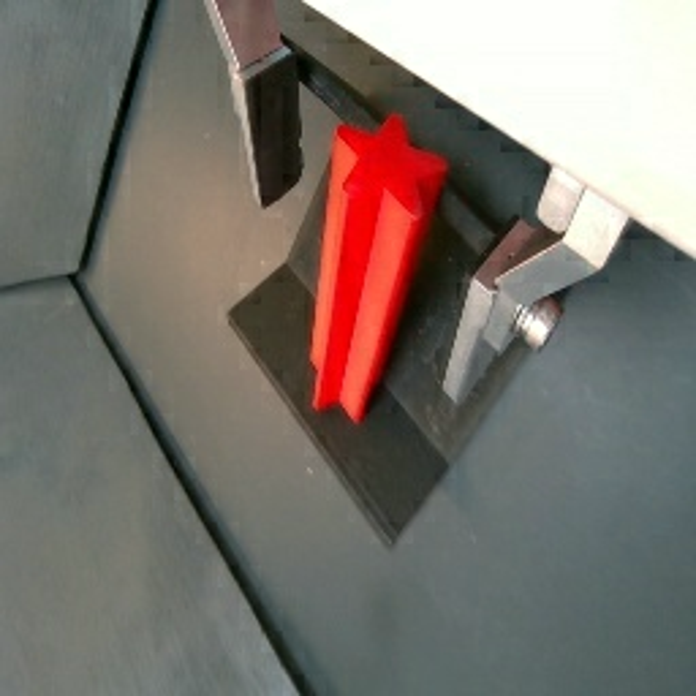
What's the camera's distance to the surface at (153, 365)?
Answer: Maybe 31.9 cm.
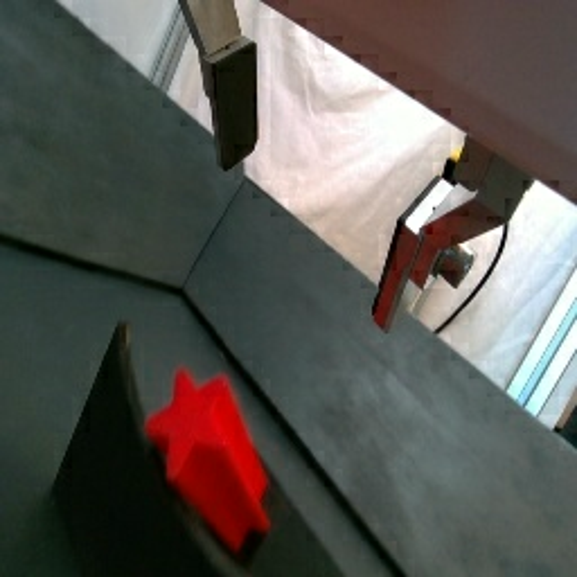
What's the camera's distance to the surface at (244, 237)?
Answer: Maybe 52.6 cm.
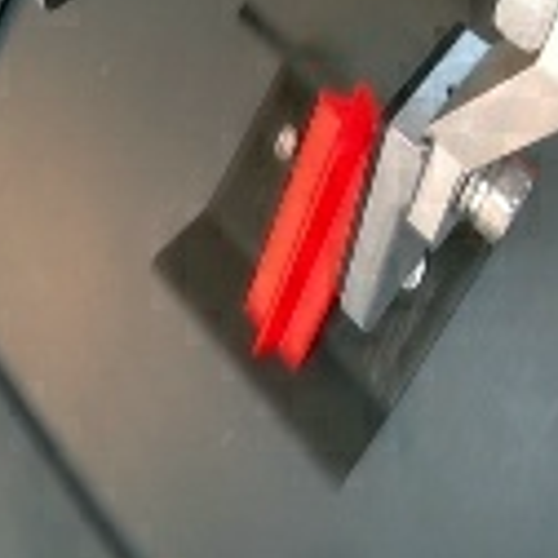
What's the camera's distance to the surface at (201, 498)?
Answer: Maybe 37.5 cm.
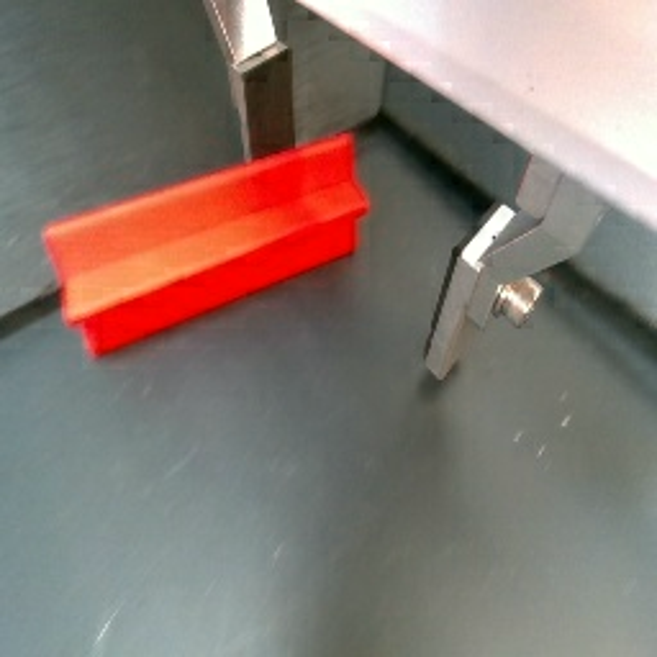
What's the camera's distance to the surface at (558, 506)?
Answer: Maybe 11.5 cm.
